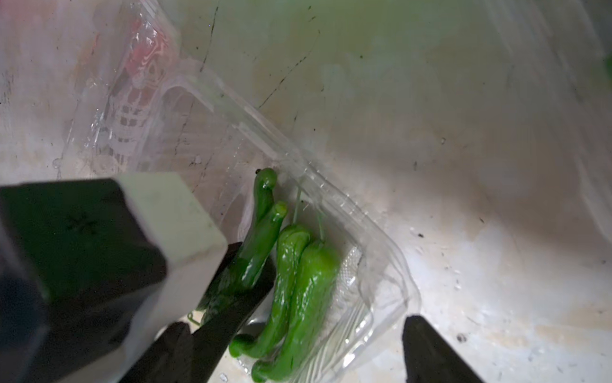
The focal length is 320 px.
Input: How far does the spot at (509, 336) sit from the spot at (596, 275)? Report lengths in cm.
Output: Estimated: 3.9 cm.
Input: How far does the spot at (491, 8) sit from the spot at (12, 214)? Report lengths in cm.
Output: Estimated: 16.2 cm.
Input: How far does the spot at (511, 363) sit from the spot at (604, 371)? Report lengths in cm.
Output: Estimated: 2.9 cm.
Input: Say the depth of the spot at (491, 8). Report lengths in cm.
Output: I'd say 12.4 cm.
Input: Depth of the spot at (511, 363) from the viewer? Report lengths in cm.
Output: Roughly 14.3 cm from the viewpoint.
